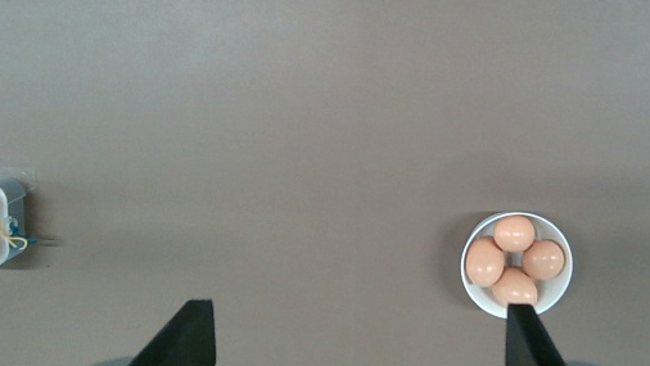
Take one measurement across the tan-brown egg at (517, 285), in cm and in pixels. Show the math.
True span ~ 4.5 cm
Edges: (492, 288), (534, 284)
Span in the image = sqrt((534 - 492)**2 + (288 - 284)**2) = 42 px
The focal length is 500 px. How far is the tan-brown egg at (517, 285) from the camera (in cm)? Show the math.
Depth = focal length * true span / span in the image = 500 * 4.5 / 42 = 53.6 cm
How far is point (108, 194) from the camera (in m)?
0.575
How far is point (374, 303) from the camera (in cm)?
58.4
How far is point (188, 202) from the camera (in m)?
0.574
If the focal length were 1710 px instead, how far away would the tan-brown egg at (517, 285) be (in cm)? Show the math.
Depth = focal length * true span / span in the image = 1710 * 4.5 / 42 = 183.2 cm
